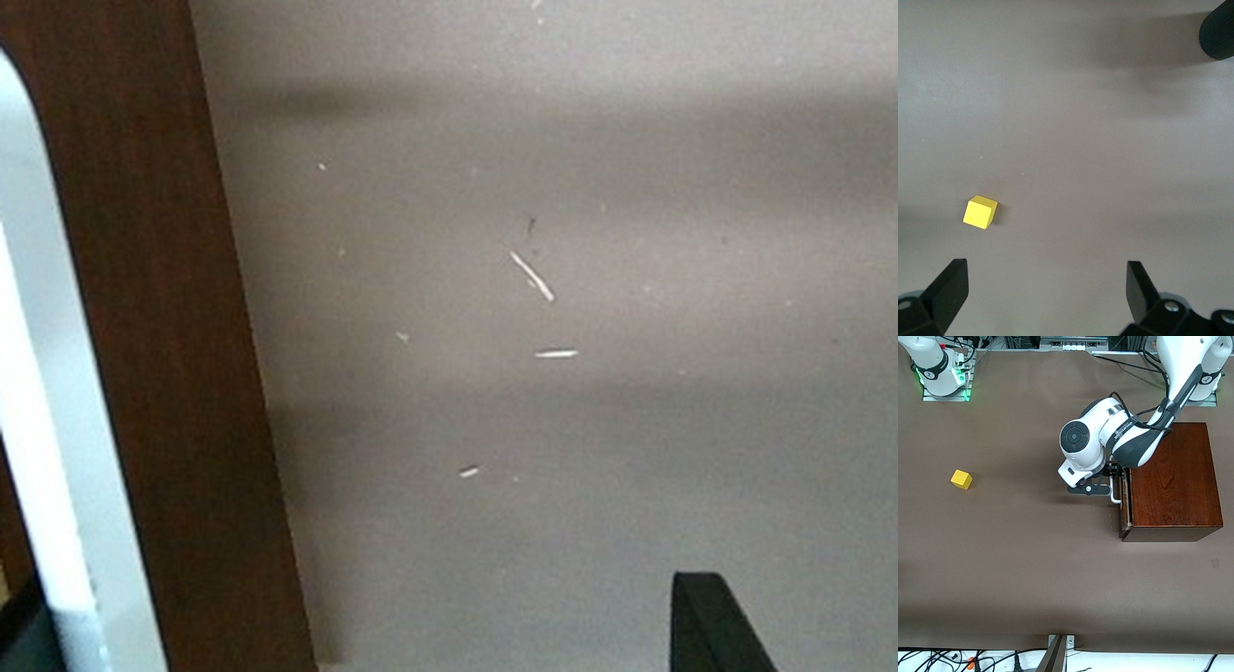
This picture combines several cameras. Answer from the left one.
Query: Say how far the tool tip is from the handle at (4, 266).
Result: about 83 millimetres
